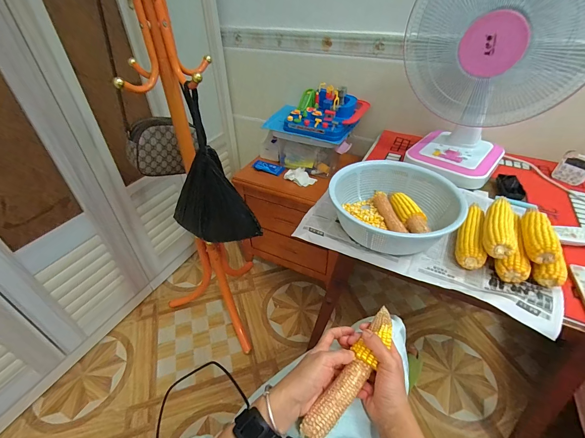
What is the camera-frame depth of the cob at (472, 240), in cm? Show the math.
Opposite edges: (471, 204), (476, 269)
Physical size across the view ≈ 14.6 cm
Apparent size = sqrt((476 - 471)^2 + (269 - 204)^2) = 65 px
Focal length ≈ 290 px
Distance from the camera = focal length * physical size / apparent size = 290 * 14.6 / 65 = 65.1 cm
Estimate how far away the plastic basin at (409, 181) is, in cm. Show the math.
Opposite edges: (327, 188), (462, 222)
Physical size across the view ≈ 34.1 cm
Apparent size = sqrt((462 - 327)^2 + (222 - 188)^2) = 139 px
Distance from the camera = focal length * physical size / apparent size = 290 * 34.1 / 139 = 71.1 cm
